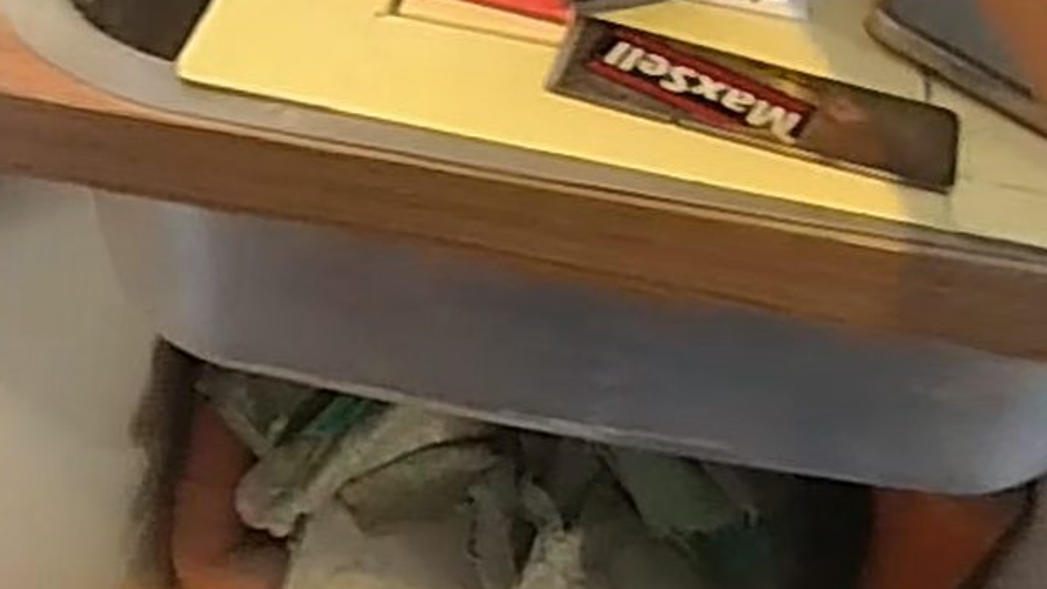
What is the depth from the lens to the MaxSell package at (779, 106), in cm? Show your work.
Edge pixels: (558, 52), (959, 156)
Physical span across the line of sight ≈ 13.8 cm
Span in pixels = √((959 - 558)² + (156 - 52)²) = 414 px
Focal length ≈ 1300 px
Distance = focal length · physical span / span in pixels = 1300 · 13.8 / 414 = 43.3 cm
